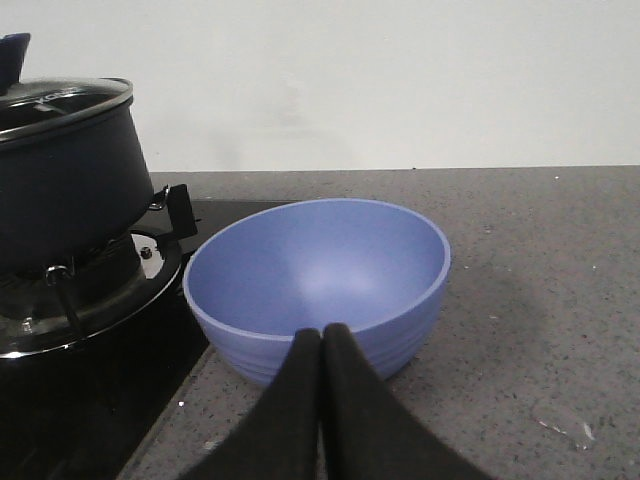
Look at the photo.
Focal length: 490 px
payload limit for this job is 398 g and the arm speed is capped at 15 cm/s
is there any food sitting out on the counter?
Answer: no, none in view
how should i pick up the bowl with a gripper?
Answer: pinch the rim gently from above
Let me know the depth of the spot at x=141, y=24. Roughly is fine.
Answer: roughly 23 in
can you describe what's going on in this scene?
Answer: a blue bowl sits on a speckled grey-brown countertop, partly over the edge of a black stovetop. to the left, a dark pot with a see-through lid is on a burner, and there's a plain white wall behind. a dark pointed shape, probably part of the gripper, pokes up from the bottom.
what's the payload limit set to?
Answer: the payload limit is 398 g.
